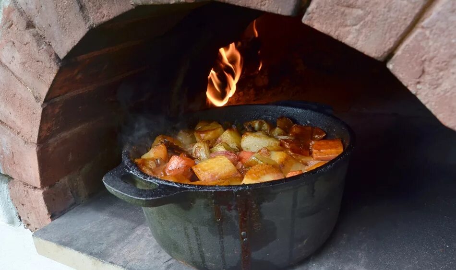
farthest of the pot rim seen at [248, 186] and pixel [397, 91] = pixel [397, 91]
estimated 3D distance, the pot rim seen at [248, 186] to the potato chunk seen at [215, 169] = 8 cm
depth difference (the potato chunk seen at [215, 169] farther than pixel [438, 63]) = 13 cm
